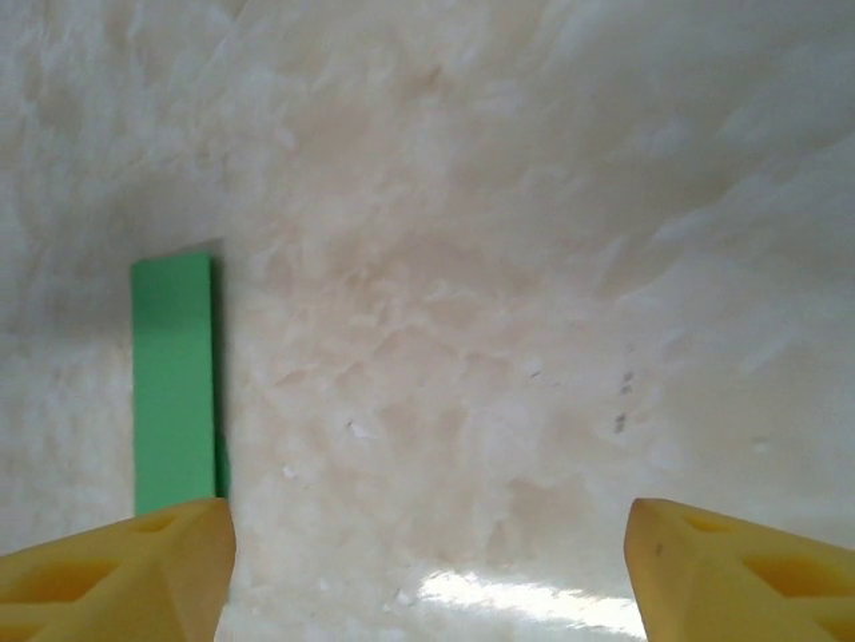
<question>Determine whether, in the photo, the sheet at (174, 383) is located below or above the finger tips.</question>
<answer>above</answer>
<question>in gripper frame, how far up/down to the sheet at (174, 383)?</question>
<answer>down: 9.0 centimeters</answer>
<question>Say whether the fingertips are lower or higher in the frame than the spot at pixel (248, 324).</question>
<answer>lower</answer>
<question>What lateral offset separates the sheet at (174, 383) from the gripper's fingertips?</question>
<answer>left: 14.8 centimeters</answer>
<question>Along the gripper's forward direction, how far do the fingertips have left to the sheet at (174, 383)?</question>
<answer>19.3 centimeters</answer>
